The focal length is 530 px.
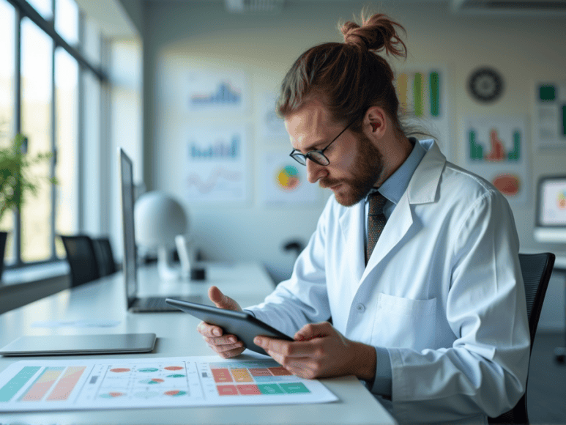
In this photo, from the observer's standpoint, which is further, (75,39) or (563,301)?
(563,301)

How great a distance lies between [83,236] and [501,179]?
11.7ft

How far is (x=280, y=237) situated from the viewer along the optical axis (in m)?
4.57

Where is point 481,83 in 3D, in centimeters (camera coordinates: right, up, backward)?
(173, 113, -468)

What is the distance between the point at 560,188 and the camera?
4.09m

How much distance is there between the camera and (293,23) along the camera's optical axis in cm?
454

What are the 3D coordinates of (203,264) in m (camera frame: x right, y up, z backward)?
(-0.56, -0.37, -3.75)

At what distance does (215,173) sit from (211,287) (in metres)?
3.48

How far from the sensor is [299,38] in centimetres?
455

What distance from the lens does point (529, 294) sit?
3.71ft

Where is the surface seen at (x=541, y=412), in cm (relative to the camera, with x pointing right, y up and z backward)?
(128, -99, -267)

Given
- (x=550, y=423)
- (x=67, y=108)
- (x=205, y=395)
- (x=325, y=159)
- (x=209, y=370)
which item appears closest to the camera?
(x=205, y=395)

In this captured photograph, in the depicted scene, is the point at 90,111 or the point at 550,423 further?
the point at 90,111

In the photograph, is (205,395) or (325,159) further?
(325,159)

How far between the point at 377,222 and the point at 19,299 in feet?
6.13

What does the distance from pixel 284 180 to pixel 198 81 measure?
1.11 meters

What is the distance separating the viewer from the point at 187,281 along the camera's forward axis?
8.61 feet

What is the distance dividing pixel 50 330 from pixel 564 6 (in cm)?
458

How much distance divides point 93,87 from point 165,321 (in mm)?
3336

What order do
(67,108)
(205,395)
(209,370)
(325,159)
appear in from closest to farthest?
(205,395) → (209,370) → (325,159) → (67,108)

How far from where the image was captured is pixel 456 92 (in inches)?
183

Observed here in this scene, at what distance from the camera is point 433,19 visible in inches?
183

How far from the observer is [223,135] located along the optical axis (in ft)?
14.8
